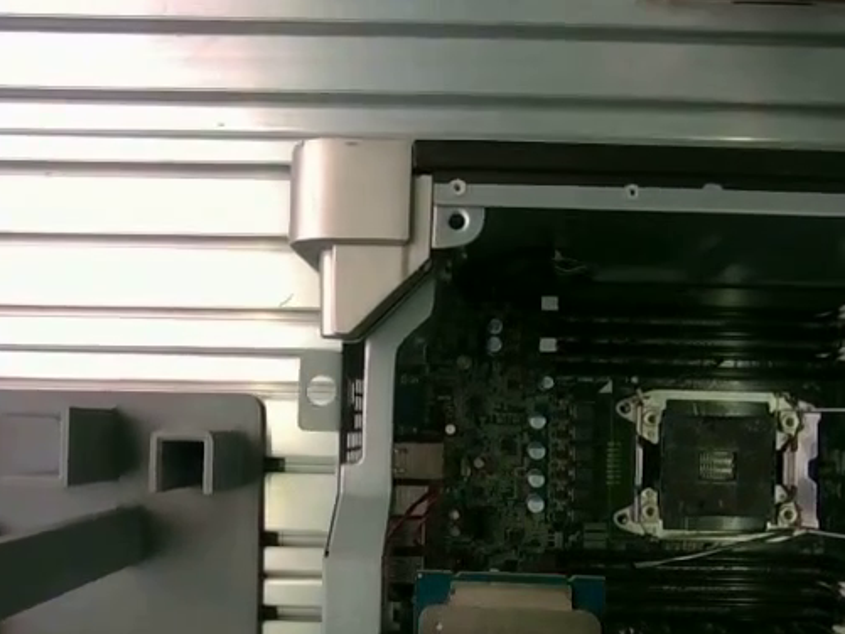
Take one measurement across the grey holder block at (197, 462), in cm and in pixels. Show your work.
Physical size ≈ 4.7 cm
Endpoints: (150, 461), (244, 464)
Size in the image = sqrt((244 - 150)^2 + (464 - 461)^2) = 94 px
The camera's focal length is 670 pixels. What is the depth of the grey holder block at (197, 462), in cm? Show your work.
Distance from the camera = focal length * physical size / size in the image = 670 * 4.7 / 94 = 33.5 cm
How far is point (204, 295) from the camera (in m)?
0.361
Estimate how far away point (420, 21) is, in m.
0.361
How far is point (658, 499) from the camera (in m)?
0.335
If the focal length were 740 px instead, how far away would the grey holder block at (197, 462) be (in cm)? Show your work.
Distance from the camera = focal length * physical size / size in the image = 740 * 4.7 / 94 = 37.0 cm
